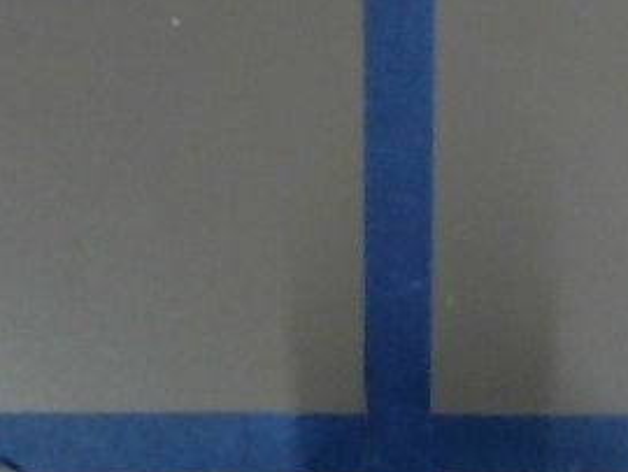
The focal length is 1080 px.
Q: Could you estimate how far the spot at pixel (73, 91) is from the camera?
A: about 6.2 in
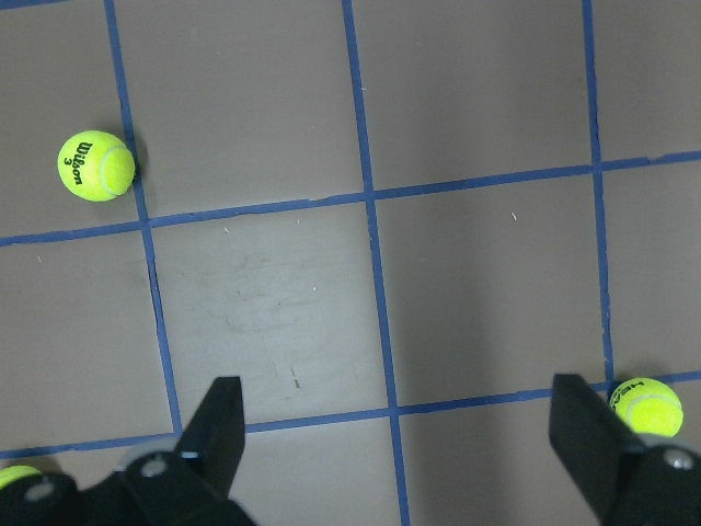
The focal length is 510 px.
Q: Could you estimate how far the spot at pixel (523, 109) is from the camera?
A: about 20.7 in
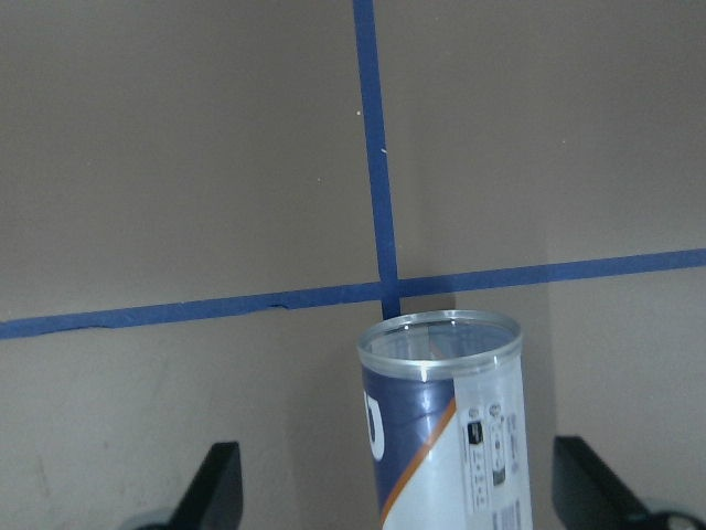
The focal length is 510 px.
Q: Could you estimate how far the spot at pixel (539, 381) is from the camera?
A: about 11.3 in
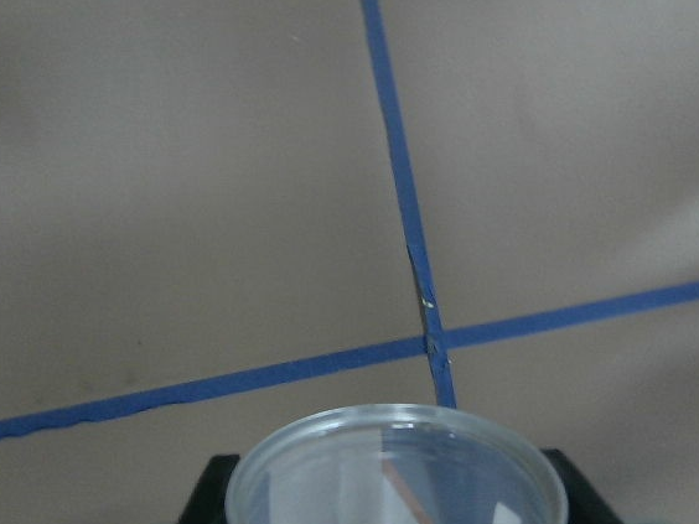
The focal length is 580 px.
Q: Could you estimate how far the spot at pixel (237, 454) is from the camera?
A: about 10.6 in
